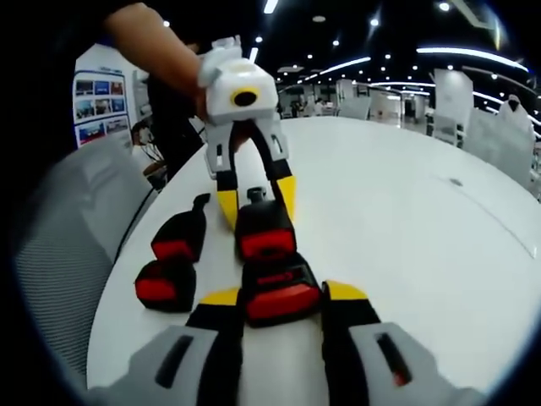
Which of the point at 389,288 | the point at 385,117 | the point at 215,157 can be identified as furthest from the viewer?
the point at 385,117

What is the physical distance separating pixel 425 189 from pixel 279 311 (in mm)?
297

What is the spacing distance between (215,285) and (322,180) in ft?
0.739

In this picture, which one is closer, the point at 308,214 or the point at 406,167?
the point at 308,214

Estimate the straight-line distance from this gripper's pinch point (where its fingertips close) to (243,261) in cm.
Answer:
4.8

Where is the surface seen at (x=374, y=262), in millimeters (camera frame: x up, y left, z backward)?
(-48, -86, -136)

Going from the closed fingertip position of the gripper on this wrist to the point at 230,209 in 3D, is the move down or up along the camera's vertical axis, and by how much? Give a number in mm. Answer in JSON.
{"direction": "up", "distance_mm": 60}

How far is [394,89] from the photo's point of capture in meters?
4.146

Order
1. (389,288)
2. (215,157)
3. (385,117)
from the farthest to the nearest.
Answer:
(385,117)
(215,157)
(389,288)

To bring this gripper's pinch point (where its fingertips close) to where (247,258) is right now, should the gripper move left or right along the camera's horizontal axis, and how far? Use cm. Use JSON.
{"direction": "left", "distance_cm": 2.9}

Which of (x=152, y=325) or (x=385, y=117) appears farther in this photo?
(x=385, y=117)

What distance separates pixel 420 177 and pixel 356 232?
0.782 ft

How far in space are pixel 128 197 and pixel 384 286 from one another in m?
0.409

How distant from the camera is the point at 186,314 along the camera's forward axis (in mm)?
112

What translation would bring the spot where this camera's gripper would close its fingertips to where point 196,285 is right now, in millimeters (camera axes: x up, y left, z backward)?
(-7, 75, -11)

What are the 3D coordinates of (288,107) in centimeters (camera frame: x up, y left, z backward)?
(341.7, -41.1, -542.5)

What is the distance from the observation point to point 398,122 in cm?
419.8

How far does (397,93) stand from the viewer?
389.0 centimetres

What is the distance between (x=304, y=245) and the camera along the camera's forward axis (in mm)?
168

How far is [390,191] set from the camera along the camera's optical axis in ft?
0.765

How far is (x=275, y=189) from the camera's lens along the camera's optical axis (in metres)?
0.199

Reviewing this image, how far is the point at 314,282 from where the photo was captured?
0.342ft

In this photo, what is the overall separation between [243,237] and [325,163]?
0.275m

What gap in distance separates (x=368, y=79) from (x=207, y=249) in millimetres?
7027

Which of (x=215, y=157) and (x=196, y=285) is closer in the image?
(x=196, y=285)

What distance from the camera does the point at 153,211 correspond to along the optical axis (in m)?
0.271

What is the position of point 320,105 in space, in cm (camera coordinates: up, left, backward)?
(309.8, -133.3, -465.2)
